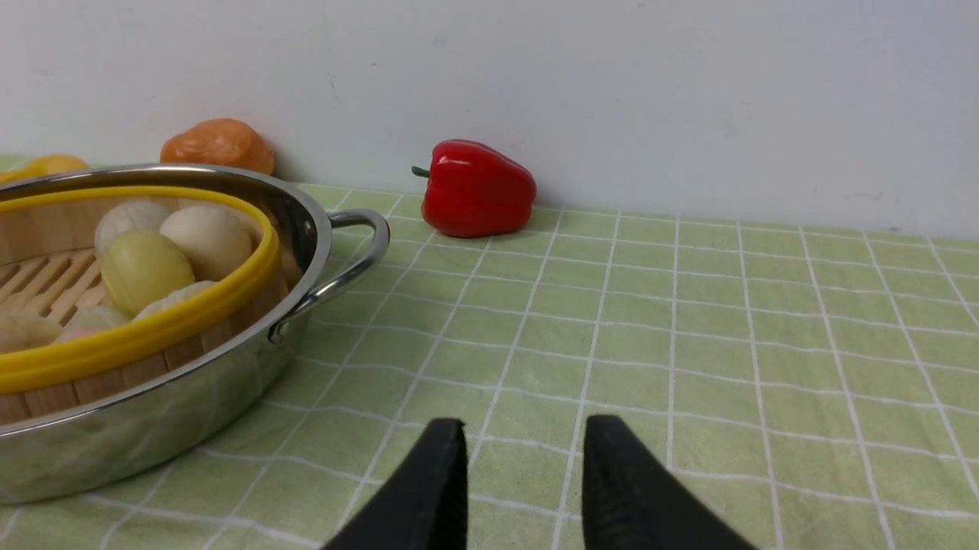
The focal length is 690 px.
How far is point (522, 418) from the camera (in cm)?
37.9
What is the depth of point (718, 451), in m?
0.359
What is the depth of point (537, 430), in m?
0.372
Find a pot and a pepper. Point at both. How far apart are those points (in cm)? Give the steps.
Pot: pixel (82, 448), depth ~ 30.0 cm
Pepper: pixel (480, 192), depth ~ 53.1 cm
Offset in the image plane ~ 21.7 cm
Depth offset = 53.1 - 30.0 = 23.1 cm
Distance = sqrt(offset in the image plane**2 + depth offset**2) = sqrt(21.7**2 + 23.1**2) = 31.7 cm
